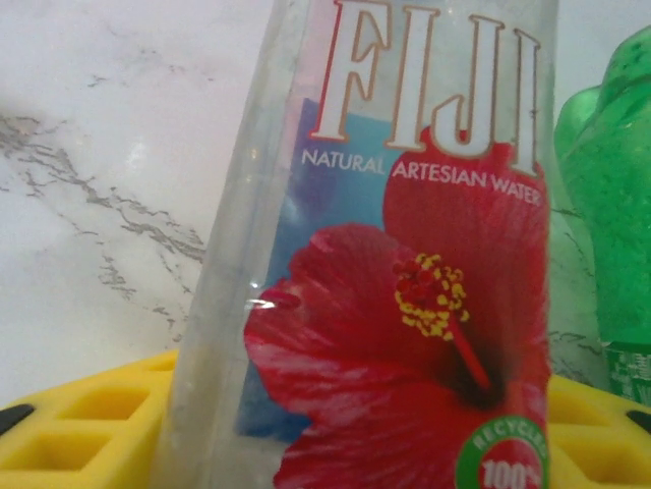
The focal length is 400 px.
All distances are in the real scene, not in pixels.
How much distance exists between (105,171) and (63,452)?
0.228 feet

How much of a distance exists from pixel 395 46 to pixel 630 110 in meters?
0.064

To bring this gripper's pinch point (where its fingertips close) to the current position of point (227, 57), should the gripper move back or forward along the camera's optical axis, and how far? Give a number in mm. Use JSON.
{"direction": "forward", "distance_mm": 21}

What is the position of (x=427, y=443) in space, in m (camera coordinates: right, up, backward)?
(0.012, -0.024, -0.048)

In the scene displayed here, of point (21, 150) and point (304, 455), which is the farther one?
point (21, 150)

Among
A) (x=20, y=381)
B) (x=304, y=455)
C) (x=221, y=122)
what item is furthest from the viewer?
(x=221, y=122)

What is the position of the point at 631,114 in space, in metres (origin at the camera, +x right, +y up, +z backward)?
(0.068, 0.028, -0.088)

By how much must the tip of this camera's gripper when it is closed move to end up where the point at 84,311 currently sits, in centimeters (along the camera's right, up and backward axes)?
(-5.9, 1.3, -0.1)

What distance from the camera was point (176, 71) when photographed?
11.3 cm

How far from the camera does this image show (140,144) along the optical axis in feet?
0.352

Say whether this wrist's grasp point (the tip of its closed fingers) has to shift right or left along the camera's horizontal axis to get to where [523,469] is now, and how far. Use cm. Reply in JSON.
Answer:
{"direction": "right", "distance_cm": 2.4}

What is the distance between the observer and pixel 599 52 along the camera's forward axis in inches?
5.30

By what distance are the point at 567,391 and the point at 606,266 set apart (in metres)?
0.040

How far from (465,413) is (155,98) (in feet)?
0.356

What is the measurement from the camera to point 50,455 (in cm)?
6.1

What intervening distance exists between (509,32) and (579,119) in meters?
0.059

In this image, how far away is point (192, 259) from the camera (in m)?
0.103

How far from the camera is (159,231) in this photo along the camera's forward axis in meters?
0.103

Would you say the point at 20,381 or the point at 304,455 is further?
the point at 20,381

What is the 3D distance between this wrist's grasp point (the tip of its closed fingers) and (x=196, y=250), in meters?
0.045

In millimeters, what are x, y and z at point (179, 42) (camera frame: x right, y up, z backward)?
(-42, 59, -115)

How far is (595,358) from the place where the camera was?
11.1 centimetres

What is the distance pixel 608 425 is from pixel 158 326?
93mm

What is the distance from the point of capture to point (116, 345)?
9.6 cm

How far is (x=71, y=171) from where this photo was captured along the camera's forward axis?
0.103 meters

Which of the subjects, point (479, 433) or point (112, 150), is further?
point (112, 150)

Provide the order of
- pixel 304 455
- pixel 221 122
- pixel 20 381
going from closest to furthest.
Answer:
pixel 304 455 → pixel 20 381 → pixel 221 122
